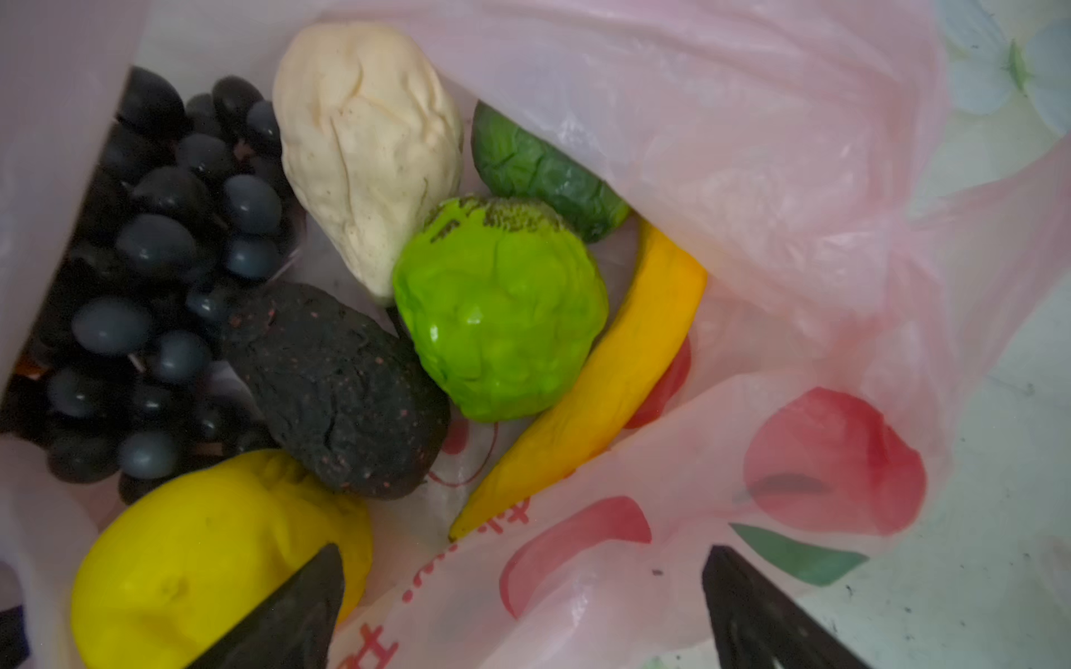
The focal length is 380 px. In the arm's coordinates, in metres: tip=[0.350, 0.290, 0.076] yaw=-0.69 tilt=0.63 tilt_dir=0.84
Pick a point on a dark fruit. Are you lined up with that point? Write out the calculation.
Dark fruit: at (150, 103)
Where the gripper would land if lowered straight down: (515, 507)
Offset right in the picture: about -0.127 m
Offset up in the picture: about 0.136 m
Picture right, in the arm's axes = (cos(yaw), sin(yaw)) = (cos(-0.69), sin(-0.69)) = (0.771, -0.637)
Picture up, in the arm's axes = (-sin(yaw), cos(yaw)) = (0.637, 0.771)
Move = offset right * picture right + offset up * picture up = -0.127 * (0.771, -0.637) + 0.136 * (0.637, 0.771) = (-0.011, 0.186) m
Target = tip + move = (0.350, 0.290) + (-0.011, 0.186) = (0.339, 0.476) m
Distance to move = sqrt((-0.011)^2 + 0.186^2) = 0.186 m
Lined up (within 0.02 m)? 0.186 >= 0.02, so no
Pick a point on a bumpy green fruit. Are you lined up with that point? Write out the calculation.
Bumpy green fruit: at (500, 289)
Where the gripper would land if lowered straight down: (515, 507)
Offset right in the picture: about -0.006 m
Offset up in the picture: about 0.067 m
Picture right, in the arm's axes = (cos(yaw), sin(yaw)) = (cos(-0.69), sin(-0.69)) = (0.771, -0.637)
Picture up, in the arm's axes = (-sin(yaw), cos(yaw)) = (0.637, 0.771)
Move = offset right * picture right + offset up * picture up = -0.006 * (0.771, -0.637) + 0.067 * (0.637, 0.771) = (0.038, 0.055) m
Target = tip + move = (0.350, 0.290) + (0.038, 0.055) = (0.388, 0.345) m
Distance to move = sqrt(0.038^2 + 0.055^2) = 0.067 m
Lined up (within 0.02 m)? 0.067 >= 0.02, so no
